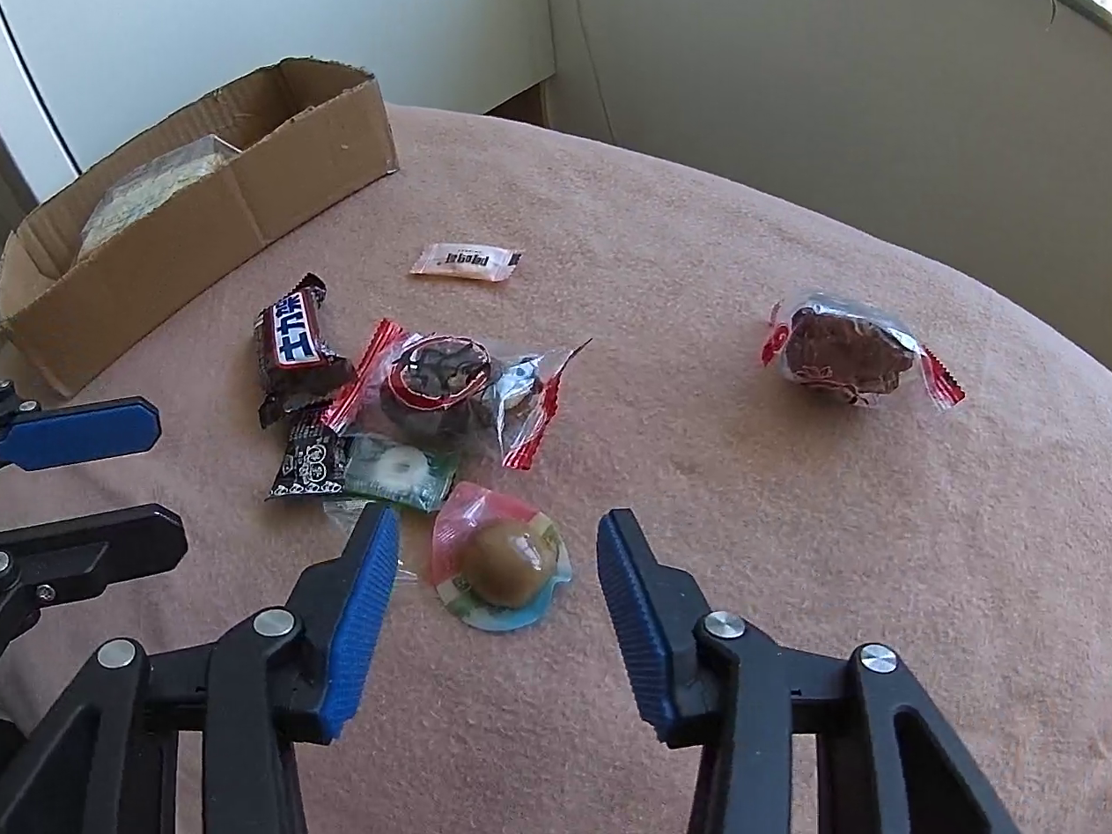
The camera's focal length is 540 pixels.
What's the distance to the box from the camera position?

25.7 centimeters

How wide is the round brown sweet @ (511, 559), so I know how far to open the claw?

2.5 centimeters

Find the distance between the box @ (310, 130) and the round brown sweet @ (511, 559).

23.8 centimeters

